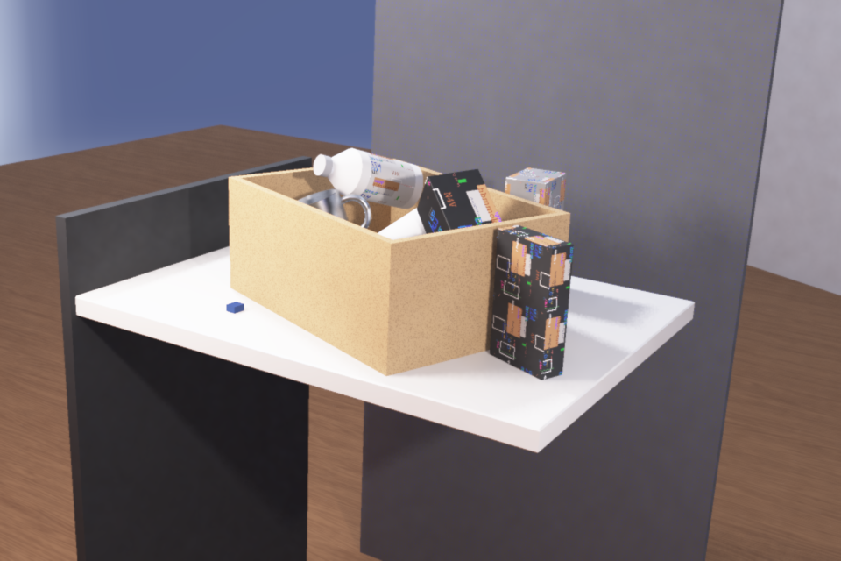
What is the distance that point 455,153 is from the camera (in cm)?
209.2

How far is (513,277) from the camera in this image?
1350mm

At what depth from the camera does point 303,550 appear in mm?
2230

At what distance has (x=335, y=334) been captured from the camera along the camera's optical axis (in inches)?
55.48

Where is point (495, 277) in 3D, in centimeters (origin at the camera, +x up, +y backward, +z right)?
(0.4, -137.9, 9.6)

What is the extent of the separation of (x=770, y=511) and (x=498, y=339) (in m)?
1.639

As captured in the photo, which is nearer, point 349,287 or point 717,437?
point 349,287

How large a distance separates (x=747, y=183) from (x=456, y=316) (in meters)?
0.697

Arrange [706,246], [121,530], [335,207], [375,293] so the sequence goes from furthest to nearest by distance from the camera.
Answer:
[706,246]
[121,530]
[335,207]
[375,293]

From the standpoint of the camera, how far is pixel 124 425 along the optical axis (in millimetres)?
1702

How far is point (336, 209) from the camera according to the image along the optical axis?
1.544 meters

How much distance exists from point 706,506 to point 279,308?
948mm

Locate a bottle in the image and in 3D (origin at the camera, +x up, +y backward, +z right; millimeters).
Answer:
[372,177], at (149, -1561, -69)

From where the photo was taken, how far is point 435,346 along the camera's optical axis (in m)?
1.368

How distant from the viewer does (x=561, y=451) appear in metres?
2.131

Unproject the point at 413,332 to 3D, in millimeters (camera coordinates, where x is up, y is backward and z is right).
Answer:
(-65, -1337, -9)

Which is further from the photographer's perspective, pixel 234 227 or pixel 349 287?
pixel 234 227

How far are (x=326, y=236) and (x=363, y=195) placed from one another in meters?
0.203
